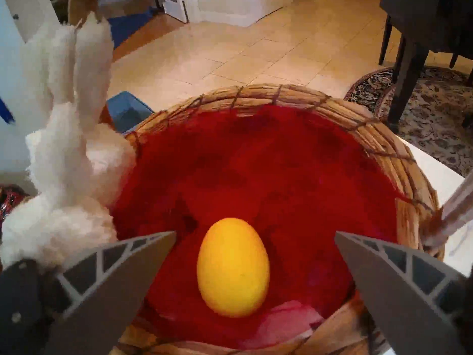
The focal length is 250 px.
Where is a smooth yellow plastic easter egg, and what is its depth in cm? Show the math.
Location: (233, 267)
Opposite edges: (233, 218), (233, 317)
Size in the image = 317 - 218 = 99 px
Physical size ≈ 5.1 cm
Depth = focal length · physical size / size in the image = 250 · 5.1 / 99 = 12.9 cm
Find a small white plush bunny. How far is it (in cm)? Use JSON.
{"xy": [80, 161], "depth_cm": 10.6}
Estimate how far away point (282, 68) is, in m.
2.016
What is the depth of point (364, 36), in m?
2.333
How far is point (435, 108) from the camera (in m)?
1.520
